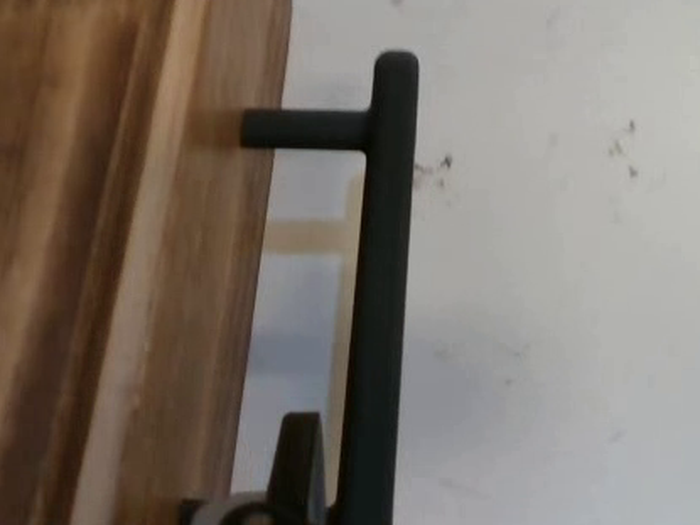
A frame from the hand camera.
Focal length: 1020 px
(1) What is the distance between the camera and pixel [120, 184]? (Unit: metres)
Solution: ~0.238 m
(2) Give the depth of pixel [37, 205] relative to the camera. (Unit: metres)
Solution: ~0.233 m
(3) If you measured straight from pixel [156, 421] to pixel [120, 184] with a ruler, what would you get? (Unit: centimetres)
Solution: ~5.7 cm
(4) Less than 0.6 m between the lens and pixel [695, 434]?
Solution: Yes
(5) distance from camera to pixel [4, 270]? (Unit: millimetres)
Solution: ~226 mm
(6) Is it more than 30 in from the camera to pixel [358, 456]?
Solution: No
